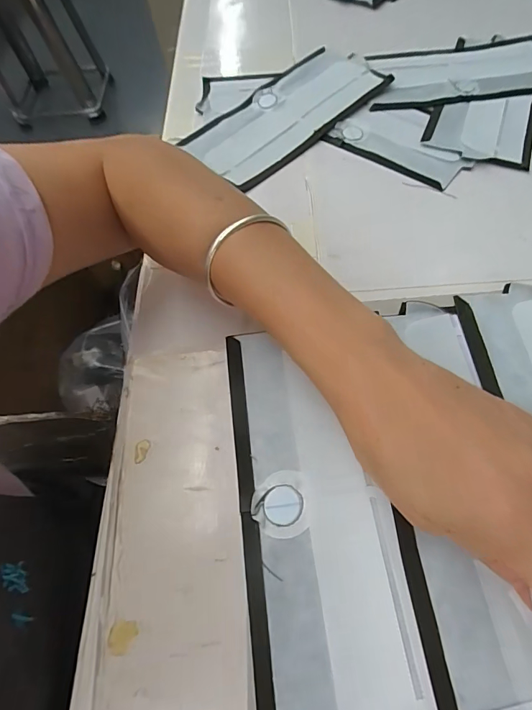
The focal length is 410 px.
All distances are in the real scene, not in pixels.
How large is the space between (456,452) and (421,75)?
469mm

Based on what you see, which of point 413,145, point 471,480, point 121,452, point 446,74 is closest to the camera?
point 471,480

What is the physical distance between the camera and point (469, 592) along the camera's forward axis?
0.658 ft

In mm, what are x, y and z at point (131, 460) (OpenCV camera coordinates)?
(-79, 63, 254)

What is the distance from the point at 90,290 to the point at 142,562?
612 mm

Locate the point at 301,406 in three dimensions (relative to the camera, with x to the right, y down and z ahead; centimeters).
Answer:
(2.5, 3.3, 26.1)

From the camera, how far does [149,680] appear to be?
0.202 metres

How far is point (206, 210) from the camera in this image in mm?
242

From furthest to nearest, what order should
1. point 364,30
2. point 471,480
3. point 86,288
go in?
1. point 86,288
2. point 364,30
3. point 471,480

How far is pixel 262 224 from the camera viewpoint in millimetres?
239

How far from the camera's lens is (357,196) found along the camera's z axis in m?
0.400

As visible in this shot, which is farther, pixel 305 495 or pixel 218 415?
pixel 218 415

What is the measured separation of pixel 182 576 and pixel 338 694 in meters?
0.095

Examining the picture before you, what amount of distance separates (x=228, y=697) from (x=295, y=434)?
0.431 feet

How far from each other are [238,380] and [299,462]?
0.069 meters

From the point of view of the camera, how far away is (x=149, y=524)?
0.777 feet

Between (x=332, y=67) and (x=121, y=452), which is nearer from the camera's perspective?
(x=121, y=452)

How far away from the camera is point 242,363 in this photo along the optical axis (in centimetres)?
28.1

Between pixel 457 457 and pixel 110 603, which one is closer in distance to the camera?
pixel 457 457

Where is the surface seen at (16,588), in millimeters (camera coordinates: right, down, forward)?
(-132, 126, 234)

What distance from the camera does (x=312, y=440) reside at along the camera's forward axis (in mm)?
249

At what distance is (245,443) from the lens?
0.829 ft
